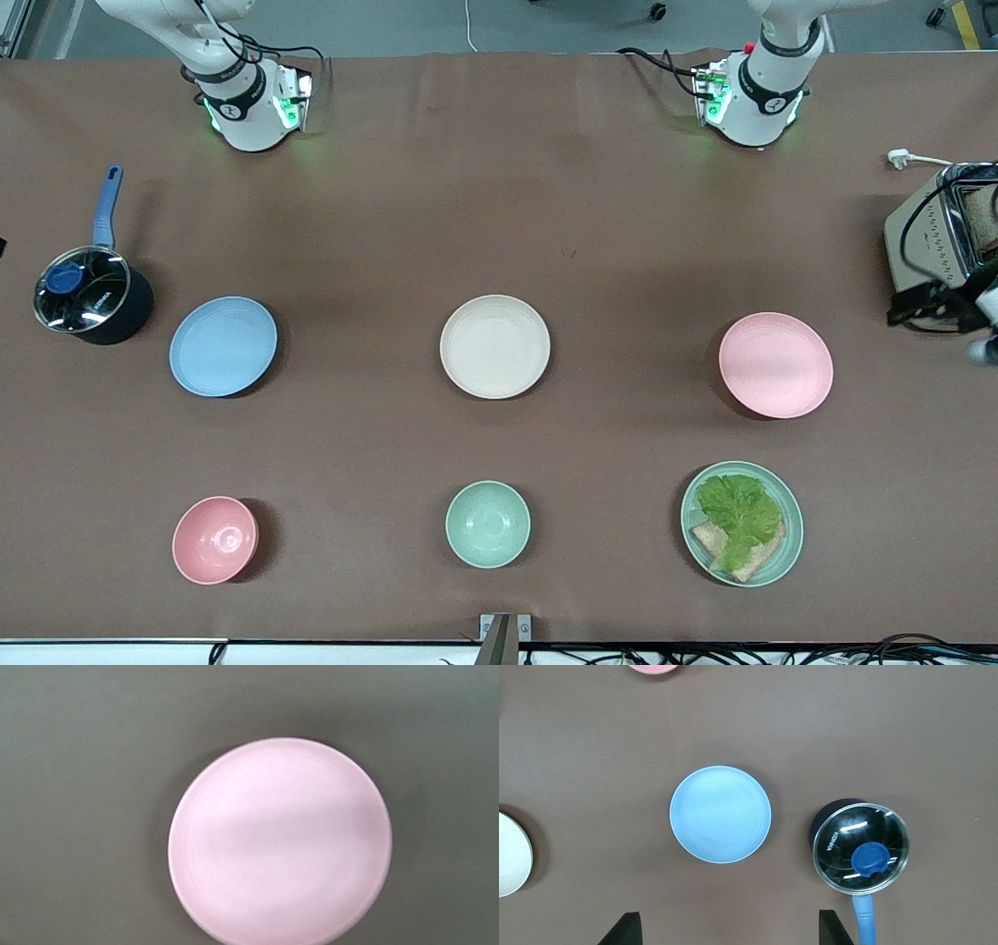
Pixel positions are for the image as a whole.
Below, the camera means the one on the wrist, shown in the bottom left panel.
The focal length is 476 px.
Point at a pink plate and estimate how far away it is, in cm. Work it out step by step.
Location: (280, 846)
Opposite edges: (167, 847), (391, 847)
Apparent size = 391 − 167 = 224 px
Real size ≈ 20.2 cm
Distance from the camera = focal length × real size ÷ apparent size = 476 × 20.2 ÷ 224 = 42.9 cm
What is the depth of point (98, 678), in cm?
40.6
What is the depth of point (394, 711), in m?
0.424
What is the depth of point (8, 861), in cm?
43.9
